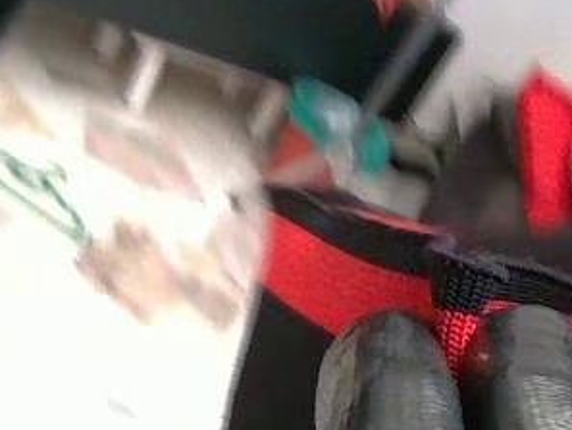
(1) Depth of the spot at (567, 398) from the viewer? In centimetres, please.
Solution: 7
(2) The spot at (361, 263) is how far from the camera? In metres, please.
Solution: 0.11
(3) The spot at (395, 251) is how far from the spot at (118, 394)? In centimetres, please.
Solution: 116
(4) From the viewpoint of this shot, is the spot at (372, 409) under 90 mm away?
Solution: yep
